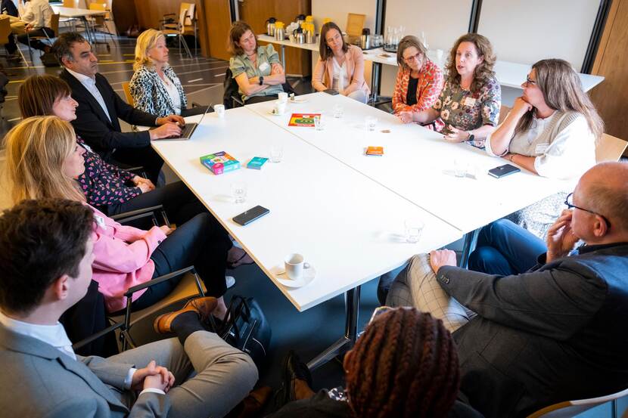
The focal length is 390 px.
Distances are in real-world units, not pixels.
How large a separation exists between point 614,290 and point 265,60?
3785 mm

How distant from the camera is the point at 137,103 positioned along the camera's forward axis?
3213mm

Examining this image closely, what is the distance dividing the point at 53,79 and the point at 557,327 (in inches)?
106

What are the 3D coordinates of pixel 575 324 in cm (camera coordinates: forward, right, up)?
(107, 71, -32)

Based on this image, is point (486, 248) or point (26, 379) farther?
point (486, 248)

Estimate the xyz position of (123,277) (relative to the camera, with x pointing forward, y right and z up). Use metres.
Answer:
(1.70, -0.83, -0.30)

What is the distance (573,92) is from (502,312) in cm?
145

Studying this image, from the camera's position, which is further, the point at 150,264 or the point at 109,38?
the point at 109,38

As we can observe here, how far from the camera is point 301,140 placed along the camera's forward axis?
2.66 meters

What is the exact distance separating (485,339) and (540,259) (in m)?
0.59

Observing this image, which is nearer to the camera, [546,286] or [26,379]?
[26,379]

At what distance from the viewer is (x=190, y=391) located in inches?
49.9

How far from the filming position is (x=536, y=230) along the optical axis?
2.15 m

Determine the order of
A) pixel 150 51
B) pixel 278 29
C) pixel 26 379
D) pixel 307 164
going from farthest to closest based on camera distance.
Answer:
pixel 278 29 → pixel 150 51 → pixel 307 164 → pixel 26 379

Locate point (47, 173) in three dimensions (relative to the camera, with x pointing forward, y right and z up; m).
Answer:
(1.70, -1.16, 0.15)

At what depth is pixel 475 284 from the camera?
4.43 ft

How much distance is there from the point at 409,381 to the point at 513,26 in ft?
15.2

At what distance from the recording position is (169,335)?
1.86 metres

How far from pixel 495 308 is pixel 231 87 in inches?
145

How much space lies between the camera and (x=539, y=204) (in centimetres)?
212

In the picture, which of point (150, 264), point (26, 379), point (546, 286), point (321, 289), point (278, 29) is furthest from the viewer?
point (278, 29)

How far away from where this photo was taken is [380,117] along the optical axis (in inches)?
122

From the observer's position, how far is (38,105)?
2.16 m
